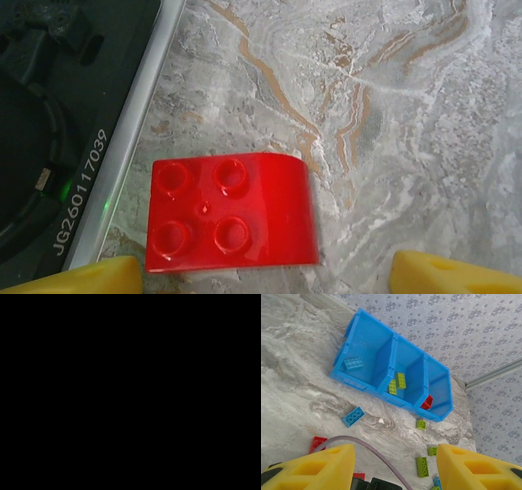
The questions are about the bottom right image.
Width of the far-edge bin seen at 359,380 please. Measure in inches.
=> Looks like 6.3 inches.
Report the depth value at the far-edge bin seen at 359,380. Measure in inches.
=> Around 18.8 inches.
